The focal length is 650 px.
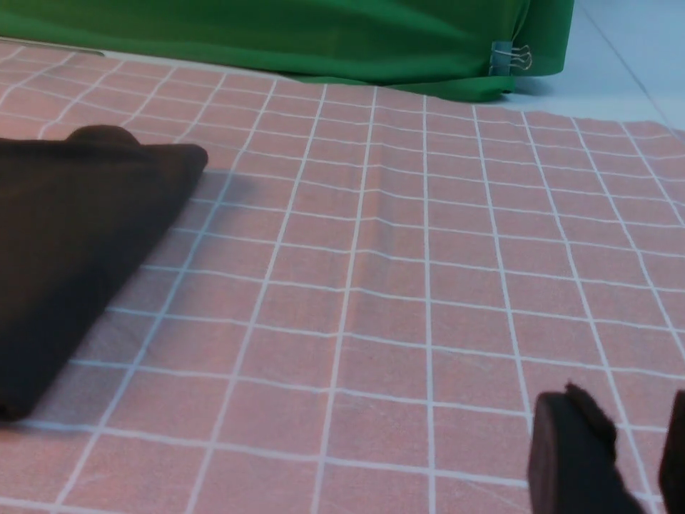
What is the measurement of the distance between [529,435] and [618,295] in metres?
0.136

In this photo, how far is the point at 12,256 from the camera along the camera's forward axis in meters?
0.338

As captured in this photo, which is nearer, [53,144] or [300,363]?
[300,363]

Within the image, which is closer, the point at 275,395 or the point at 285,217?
the point at 275,395

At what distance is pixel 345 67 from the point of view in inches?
25.19

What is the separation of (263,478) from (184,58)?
50.3 cm

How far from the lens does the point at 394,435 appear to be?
28.9 centimetres

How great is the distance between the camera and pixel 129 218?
0.386m

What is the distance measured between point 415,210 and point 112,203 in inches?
7.69

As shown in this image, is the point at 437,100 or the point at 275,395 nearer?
the point at 275,395

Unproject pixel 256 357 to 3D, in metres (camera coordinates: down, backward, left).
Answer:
(0.051, -0.330, 0.043)

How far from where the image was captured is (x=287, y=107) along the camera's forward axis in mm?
582

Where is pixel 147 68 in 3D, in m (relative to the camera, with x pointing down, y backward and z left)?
(-0.179, -0.633, 0.184)

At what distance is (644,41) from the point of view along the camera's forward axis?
2.756ft

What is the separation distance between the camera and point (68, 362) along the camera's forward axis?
31.7cm

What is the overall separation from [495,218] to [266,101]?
25.0cm

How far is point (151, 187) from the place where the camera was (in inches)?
16.28

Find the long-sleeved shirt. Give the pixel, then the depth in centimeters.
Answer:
(24, 251), 34.2 centimeters
